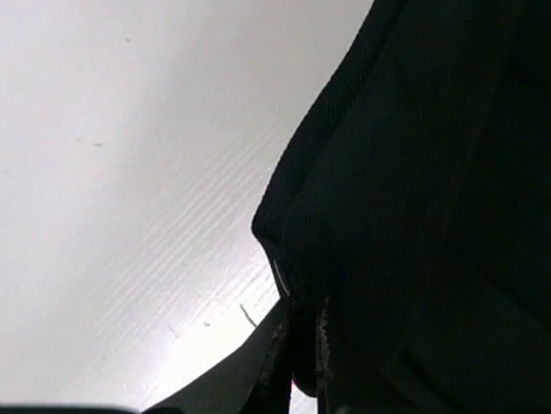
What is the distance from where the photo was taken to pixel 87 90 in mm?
347

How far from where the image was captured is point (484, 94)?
9.50 inches

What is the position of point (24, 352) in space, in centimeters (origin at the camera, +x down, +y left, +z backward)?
(9.1, 15.5, -35.0)

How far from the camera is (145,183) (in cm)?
34.0

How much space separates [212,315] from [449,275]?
0.146 metres

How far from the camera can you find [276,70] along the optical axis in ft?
1.075

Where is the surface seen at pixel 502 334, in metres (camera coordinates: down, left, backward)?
(0.060, -0.106, -0.246)

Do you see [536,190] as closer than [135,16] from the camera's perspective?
Yes

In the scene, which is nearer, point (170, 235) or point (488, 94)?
point (488, 94)

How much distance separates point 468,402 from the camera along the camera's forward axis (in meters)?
0.249

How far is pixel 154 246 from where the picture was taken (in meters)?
0.338

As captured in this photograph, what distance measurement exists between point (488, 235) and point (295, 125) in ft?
0.423

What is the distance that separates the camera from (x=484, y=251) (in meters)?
0.252

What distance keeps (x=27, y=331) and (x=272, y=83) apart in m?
0.214

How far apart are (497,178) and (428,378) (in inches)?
3.92

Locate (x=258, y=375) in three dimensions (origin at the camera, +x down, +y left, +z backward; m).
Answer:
(0.028, 0.003, -0.091)

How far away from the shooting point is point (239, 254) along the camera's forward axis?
32.9cm

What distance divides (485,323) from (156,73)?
0.766 feet

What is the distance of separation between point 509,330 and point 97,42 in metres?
0.284

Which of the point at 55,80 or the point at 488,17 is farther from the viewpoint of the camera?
the point at 55,80

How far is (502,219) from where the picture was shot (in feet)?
0.820
